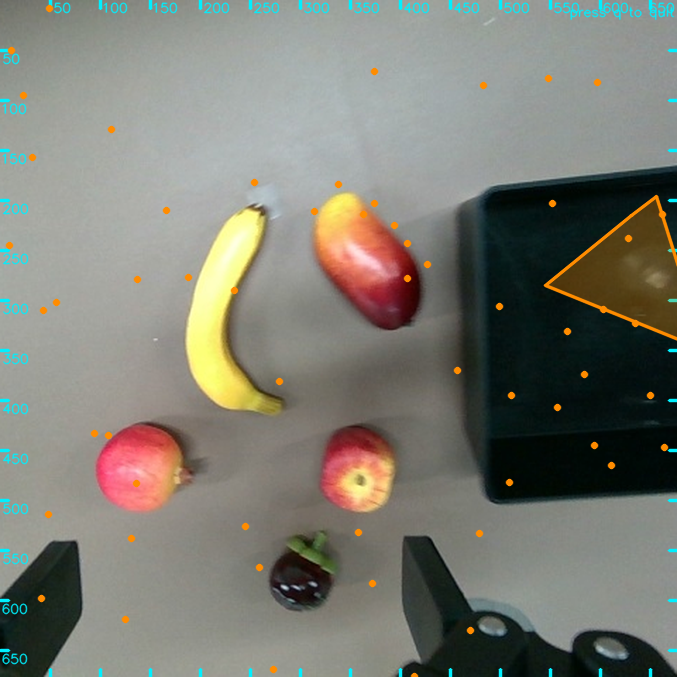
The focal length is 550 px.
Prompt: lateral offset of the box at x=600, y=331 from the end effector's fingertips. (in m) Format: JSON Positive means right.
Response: {"right_m": 0.296}

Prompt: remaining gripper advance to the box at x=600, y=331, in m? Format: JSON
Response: {"result_m": 0.326}

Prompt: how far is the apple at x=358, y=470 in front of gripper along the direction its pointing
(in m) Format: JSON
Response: {"result_m": 0.303}

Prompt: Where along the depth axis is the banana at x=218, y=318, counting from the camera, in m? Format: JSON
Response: {"result_m": 0.469}

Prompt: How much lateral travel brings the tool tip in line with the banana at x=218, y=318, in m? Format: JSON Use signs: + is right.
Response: {"right_m": -0.043}

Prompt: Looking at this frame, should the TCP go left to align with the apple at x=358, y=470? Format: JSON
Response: {"result": false}

